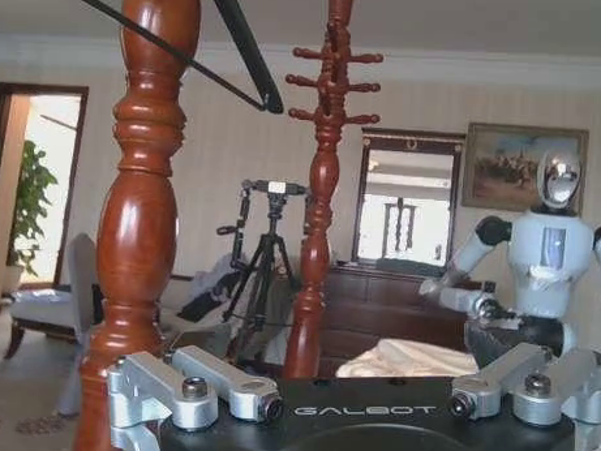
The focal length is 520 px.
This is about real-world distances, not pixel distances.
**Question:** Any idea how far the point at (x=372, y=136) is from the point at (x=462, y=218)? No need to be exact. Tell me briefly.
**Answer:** approx 0.9 m

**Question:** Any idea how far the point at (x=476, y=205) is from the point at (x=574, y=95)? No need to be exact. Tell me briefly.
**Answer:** approx 1.0 m

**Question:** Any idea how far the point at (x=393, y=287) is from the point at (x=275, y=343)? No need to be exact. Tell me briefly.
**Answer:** approx 1.1 m

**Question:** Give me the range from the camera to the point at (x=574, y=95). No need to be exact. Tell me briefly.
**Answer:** Roughly 3.5 m.

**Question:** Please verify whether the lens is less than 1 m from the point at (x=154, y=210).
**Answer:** yes

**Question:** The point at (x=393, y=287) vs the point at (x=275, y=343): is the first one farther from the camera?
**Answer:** no

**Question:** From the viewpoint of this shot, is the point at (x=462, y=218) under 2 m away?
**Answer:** no

